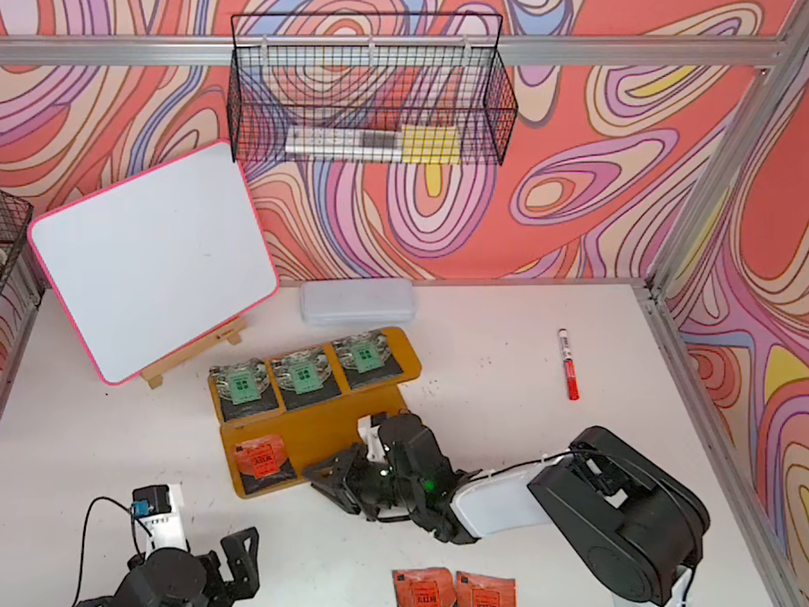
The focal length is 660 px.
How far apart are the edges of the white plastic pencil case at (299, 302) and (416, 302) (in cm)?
21.1
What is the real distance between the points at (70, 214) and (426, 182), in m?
0.573
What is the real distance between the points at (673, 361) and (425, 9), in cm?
71.9
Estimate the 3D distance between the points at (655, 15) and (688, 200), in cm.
35.3
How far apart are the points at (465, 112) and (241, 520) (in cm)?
70.2
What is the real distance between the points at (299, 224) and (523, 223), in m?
0.397
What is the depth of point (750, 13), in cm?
89.1
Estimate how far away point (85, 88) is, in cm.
97.1
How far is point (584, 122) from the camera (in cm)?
102.4
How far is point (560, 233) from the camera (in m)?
1.182
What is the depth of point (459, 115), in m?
1.017
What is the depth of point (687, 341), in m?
1.192
